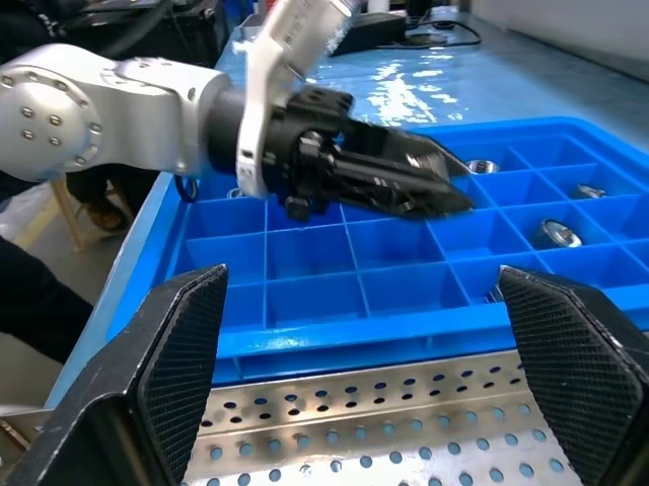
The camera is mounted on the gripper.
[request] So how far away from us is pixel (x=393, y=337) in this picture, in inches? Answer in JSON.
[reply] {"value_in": 7.1}
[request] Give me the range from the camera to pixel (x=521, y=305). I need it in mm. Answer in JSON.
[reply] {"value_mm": 93}
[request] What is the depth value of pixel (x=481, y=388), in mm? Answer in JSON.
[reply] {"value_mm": 209}
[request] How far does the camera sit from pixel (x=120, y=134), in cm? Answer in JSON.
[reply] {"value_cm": 20.7}
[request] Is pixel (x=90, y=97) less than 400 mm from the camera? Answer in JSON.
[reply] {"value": true}
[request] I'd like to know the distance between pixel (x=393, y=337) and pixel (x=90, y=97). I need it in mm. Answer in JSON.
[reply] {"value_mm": 186}
